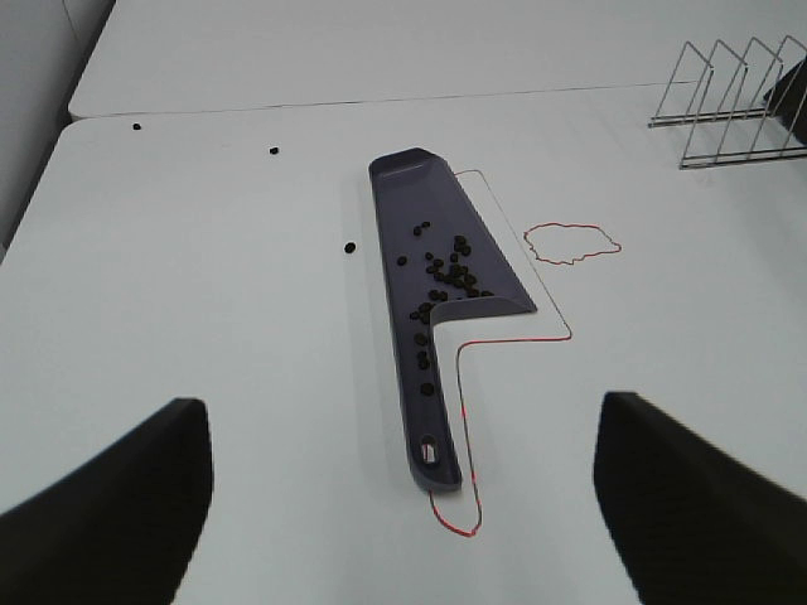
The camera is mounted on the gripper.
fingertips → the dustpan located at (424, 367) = 31.3 cm
